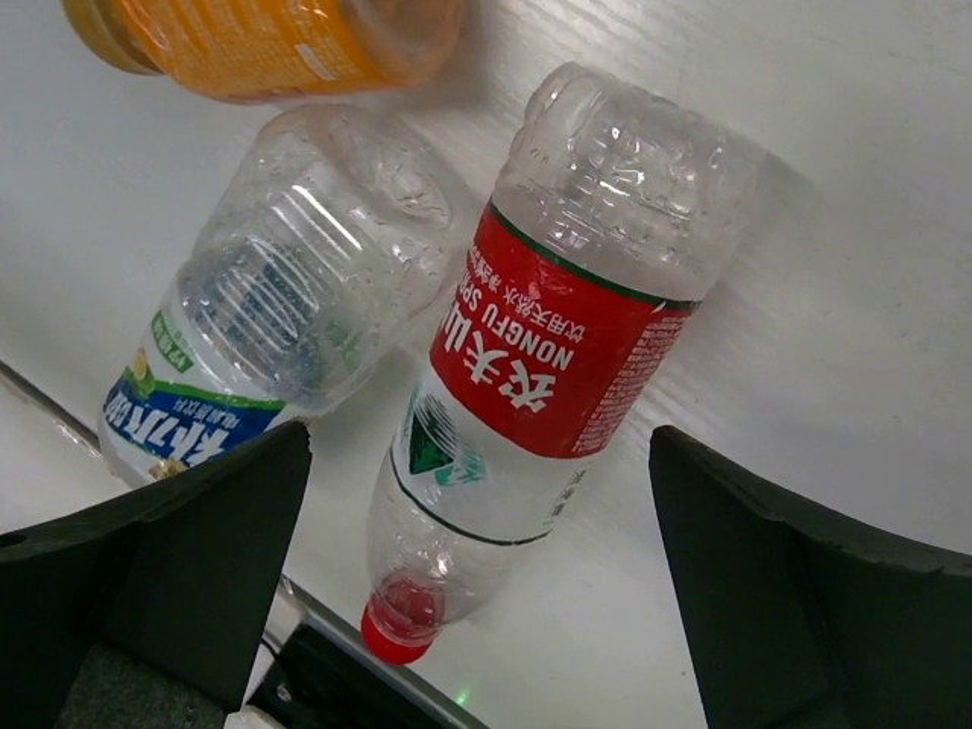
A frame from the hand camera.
To centre the toppled orange bottle at column 228, row 49, which direction would be counterproductive to pan, left or right?

right

Would you disagree or agree with calling it a mistake to say the toppled orange bottle at column 228, row 49 is left of the gripper from the camera's view?

disagree

